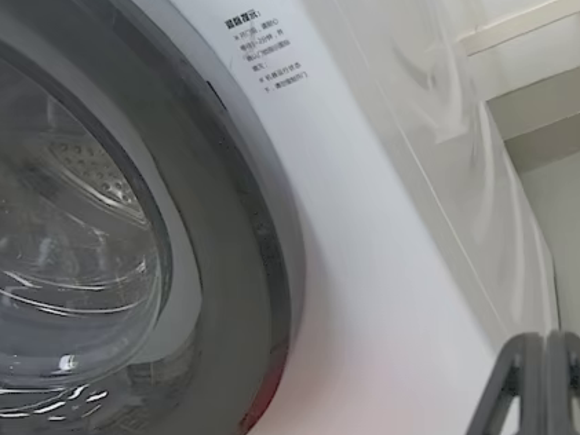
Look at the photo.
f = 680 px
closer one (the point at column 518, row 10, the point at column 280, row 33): the point at column 280, row 33
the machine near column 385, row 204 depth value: 45.7 centimetres
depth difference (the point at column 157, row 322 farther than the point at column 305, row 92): 11.2 centimetres
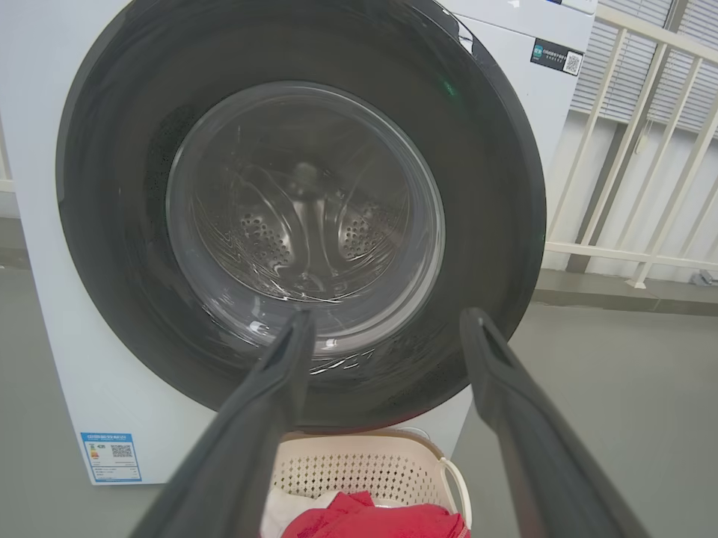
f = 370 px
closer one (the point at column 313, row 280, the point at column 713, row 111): the point at column 313, row 280
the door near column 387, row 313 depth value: 51.0 centimetres
